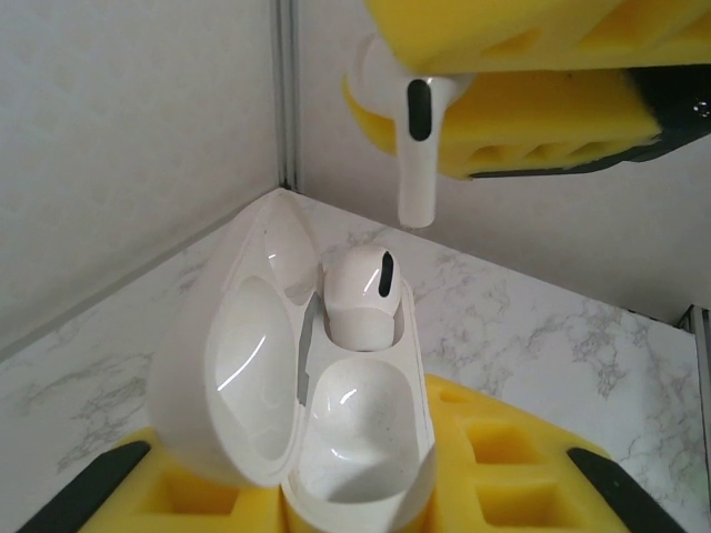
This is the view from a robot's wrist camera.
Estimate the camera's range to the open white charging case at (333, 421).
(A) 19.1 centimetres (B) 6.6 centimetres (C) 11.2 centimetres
B
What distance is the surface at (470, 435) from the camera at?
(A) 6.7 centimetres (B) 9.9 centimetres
A
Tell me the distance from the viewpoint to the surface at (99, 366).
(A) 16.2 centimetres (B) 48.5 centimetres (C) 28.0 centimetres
B
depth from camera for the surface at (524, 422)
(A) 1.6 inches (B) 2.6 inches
B
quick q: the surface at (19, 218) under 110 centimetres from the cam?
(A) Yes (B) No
A
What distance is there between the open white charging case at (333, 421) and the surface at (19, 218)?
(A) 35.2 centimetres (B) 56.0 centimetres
B
